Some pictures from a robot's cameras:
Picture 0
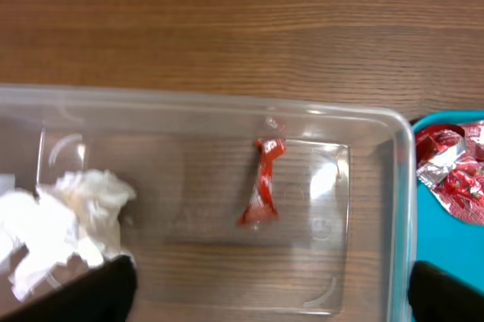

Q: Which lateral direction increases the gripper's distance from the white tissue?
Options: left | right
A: right
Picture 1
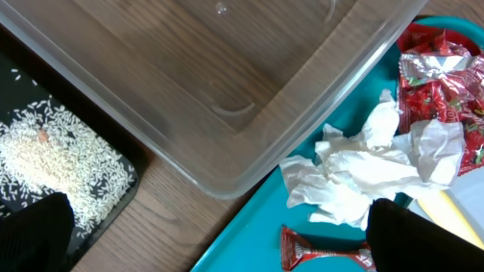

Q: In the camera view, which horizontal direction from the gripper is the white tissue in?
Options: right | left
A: right
